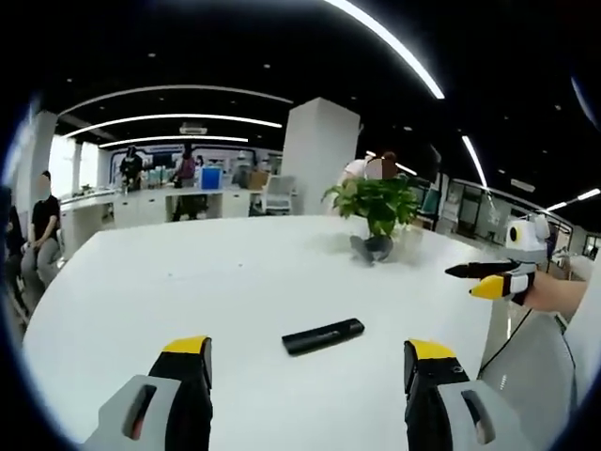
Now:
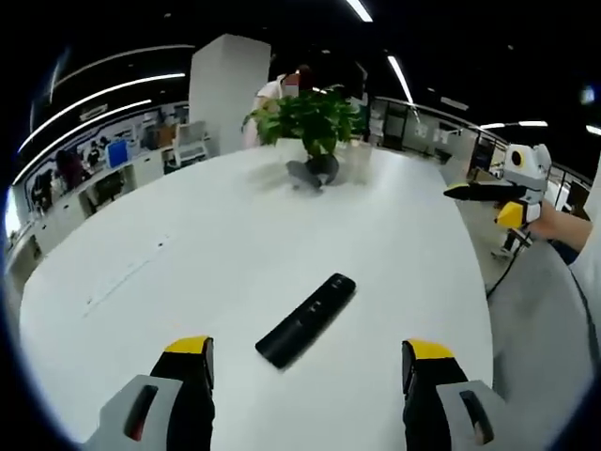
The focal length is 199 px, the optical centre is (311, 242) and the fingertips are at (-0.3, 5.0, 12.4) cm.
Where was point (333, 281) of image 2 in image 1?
[350, 322]
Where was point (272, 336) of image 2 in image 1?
[296, 337]
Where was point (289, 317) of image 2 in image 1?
[312, 330]
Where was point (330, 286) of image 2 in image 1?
[347, 324]
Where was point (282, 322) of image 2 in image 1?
[306, 332]
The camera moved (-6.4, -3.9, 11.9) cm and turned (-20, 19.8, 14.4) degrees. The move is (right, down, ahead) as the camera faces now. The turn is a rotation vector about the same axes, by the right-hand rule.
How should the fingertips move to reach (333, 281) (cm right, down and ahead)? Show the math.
Match in image 1: (350, 322)
Lens distortion: too large to triangulate
Estimated depth ≈ 25.6 cm
Right of the camera = (x - centre x) × depth / focal length = (333 - 311) × 25.6 / 199 = 2.8 cm
Down from the camera = (y - centre y) × depth / focal length = (281 - 242) × 25.6 / 199 = 5.0 cm
From the fingertips = (right, down, depth) - fingertips = (2.8, 5.0, 25.6) - (-0.3, 5.0, 12.4) = (3.1, 0.0, 13.2) cm
Between the fingers? no
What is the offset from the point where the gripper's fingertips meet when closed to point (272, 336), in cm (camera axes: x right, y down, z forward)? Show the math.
Match in image 1: (296, 337)
Lens distortion: small
With the camera's turn undone = (296, 337) rotated by (20, -19.8, -14.4) degrees = (243, 274)
Shift in y = 274 - 336 = -62 px
Pixels from centre = 274 - 242 = 32 px
Depth = (focal length × move down - pixels from centre × move ahead) / shift = (199 × (-3.9) - 32 × 11.9) / (-62) = (-776.1 - 380.8) / (-62) = -1156.9 / (-62) = 18.7 cm
Right of the camera ≈ -4.0 cm
Down from the camera ≈ 9.8 cm
From the fingertips = (right, down, depth) - fingertips = (-4.0, 9.8, 18.7) - (-0.3, 5.0, 12.4) = (-3.7, 4.8, 6.3) cm
Between the fingers? no
